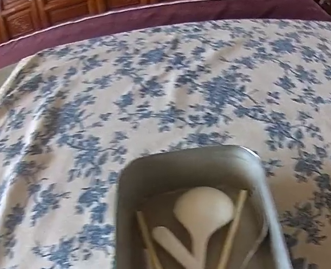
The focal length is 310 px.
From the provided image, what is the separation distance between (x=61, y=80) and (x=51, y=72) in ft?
0.157

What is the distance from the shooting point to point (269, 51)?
52.2 centimetres

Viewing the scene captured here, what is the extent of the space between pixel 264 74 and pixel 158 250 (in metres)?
0.319

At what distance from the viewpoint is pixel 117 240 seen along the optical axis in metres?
0.221

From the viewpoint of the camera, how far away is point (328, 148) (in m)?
0.325

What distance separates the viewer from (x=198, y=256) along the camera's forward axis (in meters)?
0.239

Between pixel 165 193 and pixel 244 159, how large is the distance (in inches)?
3.37

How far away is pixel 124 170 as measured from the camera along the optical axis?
26.9 centimetres

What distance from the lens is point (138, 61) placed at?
54.4 cm

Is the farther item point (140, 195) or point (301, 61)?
point (301, 61)

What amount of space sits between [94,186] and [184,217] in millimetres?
122

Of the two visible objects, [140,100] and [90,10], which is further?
[90,10]

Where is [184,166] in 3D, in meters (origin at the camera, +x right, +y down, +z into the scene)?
(0.018, 0.030, 0.289)

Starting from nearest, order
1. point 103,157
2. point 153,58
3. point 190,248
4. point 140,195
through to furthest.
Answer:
point 190,248 → point 140,195 → point 103,157 → point 153,58

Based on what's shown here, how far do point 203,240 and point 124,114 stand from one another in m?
0.234

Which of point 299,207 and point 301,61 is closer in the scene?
point 299,207

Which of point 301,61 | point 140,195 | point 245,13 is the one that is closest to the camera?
point 140,195

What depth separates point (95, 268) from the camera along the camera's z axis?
262 mm

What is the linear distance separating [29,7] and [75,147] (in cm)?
116.5

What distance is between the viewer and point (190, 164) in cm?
28.7

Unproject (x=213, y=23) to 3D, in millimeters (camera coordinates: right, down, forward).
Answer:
(89, -245, 646)

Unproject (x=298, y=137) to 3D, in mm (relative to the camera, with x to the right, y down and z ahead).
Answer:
(155, 0, 345)

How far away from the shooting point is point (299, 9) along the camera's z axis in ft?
3.278
